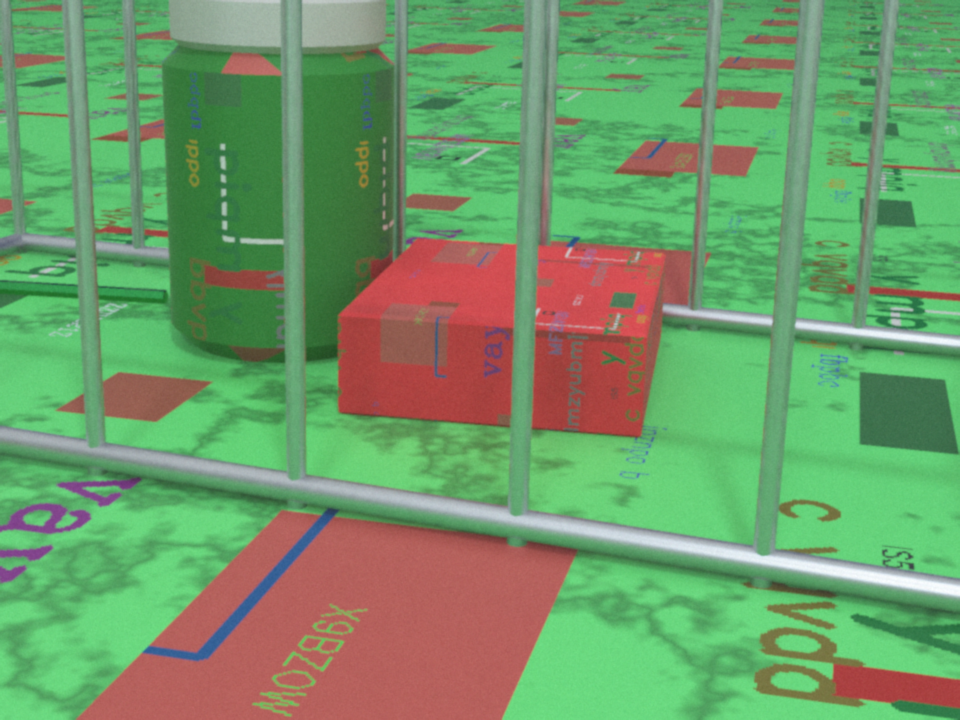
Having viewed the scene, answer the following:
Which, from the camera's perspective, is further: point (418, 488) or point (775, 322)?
point (418, 488)

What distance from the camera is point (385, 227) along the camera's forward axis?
0.414 m

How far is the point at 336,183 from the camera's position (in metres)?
0.394

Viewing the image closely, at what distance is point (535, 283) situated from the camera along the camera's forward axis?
0.915 ft

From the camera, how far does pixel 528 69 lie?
0.267 meters

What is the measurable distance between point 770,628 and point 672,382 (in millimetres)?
144

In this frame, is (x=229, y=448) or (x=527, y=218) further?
(x=229, y=448)

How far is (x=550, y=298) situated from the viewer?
378 millimetres

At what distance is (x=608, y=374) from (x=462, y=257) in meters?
0.084

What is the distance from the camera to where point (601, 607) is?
0.882 ft

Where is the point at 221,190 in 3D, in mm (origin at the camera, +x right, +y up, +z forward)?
(-69, 45, 391)

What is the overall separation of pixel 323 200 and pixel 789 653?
192 mm

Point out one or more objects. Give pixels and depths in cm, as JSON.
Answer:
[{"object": "box", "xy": [463, 332], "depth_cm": 35.6}]

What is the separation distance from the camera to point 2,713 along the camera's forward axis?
0.229 metres

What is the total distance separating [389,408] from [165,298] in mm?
131

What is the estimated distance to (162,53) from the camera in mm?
1252

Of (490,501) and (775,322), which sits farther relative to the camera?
(490,501)

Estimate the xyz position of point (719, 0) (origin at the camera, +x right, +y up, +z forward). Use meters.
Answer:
(0.069, 0.103, 0.422)
